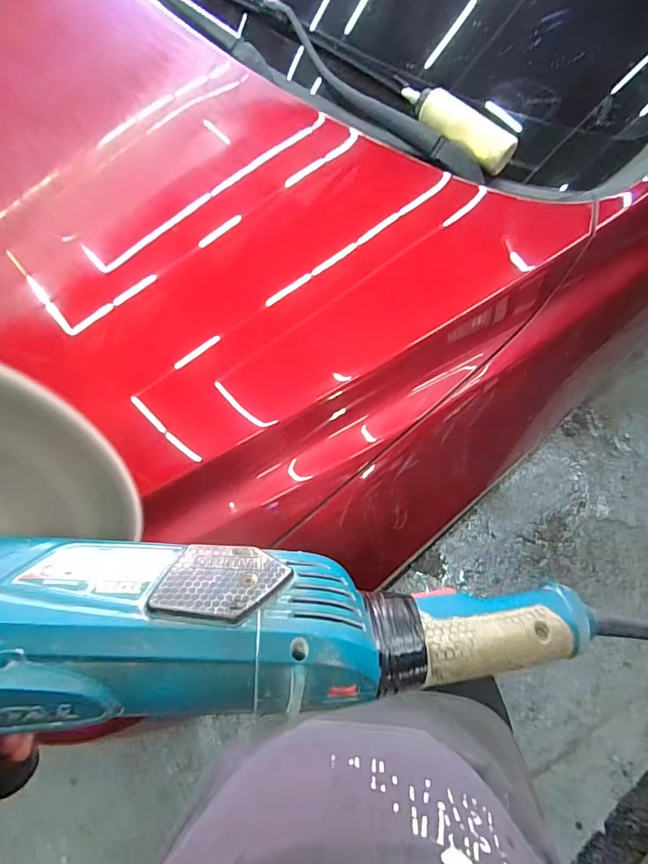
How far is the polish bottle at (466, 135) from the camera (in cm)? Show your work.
Edges: (404, 87), (507, 164)
True size ≈ 19.9 cm
Size in pixels = sqrt((507 - 404)^2 + (164 - 87)^2) = 129 px
Focal length ≈ 460 px
Depth = focal length * true size / size in pixels = 460 * 19.9 / 129 = 71.0 cm
